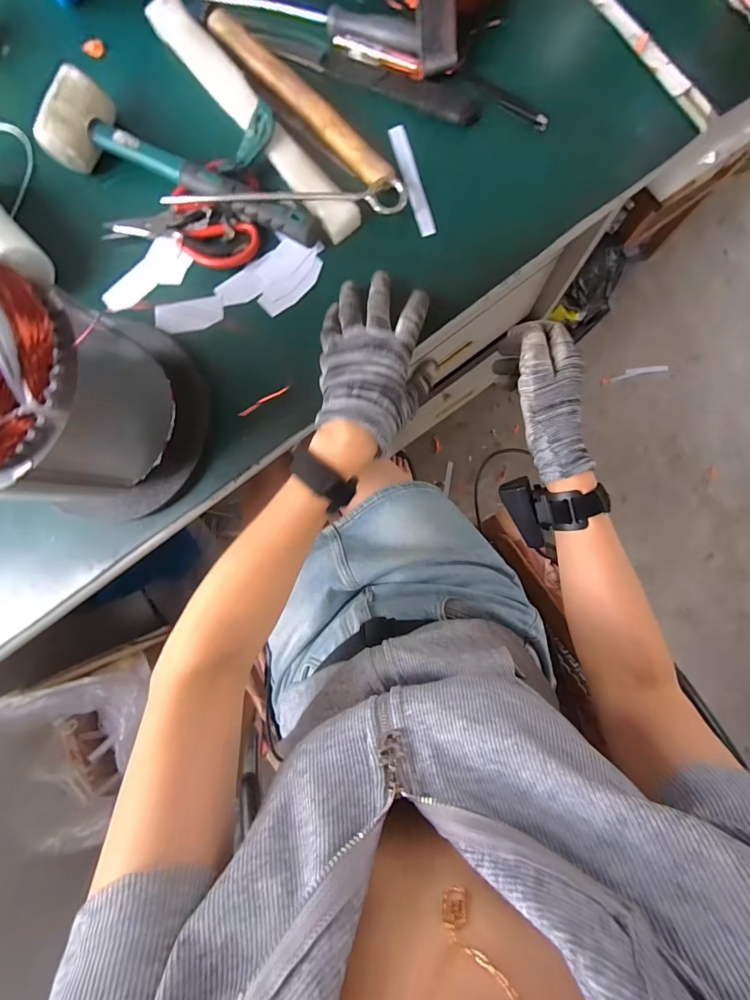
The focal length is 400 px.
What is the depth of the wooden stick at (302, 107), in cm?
37.9
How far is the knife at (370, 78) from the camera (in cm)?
38.0
